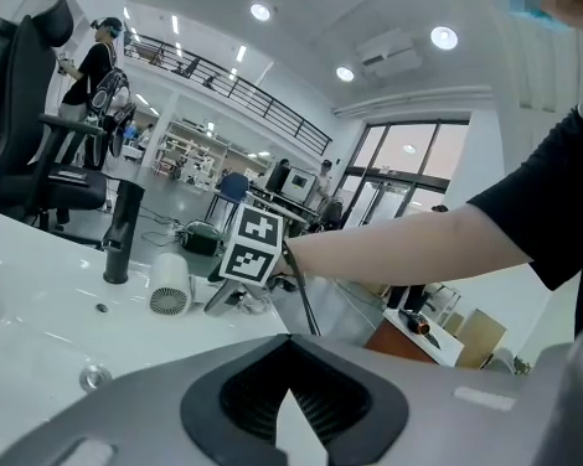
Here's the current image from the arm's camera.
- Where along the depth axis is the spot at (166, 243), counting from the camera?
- 137.8 centimeters.
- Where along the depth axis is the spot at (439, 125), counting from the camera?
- 347.6 centimeters.
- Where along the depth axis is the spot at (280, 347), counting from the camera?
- 8.9 centimeters.
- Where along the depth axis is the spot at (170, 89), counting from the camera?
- 358.5 centimeters.
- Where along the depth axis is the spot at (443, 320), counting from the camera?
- 243.0 centimeters.
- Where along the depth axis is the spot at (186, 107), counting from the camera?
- 408.1 centimeters.
